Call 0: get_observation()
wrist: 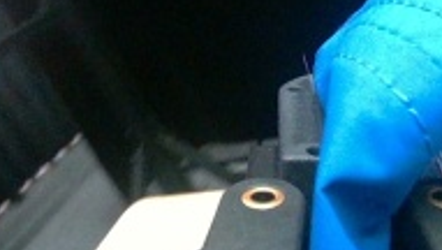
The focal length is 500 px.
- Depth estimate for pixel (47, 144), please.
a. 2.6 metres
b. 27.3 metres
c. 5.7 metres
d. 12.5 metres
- a.
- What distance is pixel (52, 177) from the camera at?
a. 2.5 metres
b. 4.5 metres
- a.
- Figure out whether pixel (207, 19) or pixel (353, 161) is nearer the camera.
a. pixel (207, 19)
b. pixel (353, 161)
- b.
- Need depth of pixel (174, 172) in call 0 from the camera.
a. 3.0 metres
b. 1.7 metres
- b.
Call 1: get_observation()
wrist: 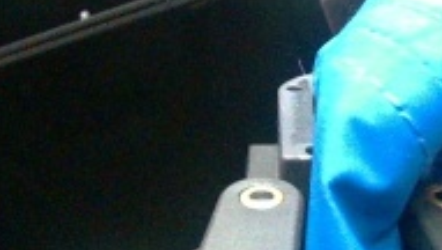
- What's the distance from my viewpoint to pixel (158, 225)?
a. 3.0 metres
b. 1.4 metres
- b.
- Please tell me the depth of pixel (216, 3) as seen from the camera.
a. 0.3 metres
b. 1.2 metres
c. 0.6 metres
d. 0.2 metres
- b.
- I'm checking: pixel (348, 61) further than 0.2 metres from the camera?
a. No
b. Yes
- a.
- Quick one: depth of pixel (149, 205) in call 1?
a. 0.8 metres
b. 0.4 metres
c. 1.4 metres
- c.
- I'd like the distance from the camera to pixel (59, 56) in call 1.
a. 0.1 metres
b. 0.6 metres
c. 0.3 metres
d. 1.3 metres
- d.
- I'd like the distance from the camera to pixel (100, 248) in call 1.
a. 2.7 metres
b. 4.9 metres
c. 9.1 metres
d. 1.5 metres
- d.
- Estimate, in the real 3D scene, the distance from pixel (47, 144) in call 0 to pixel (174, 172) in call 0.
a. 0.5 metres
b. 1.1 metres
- b.
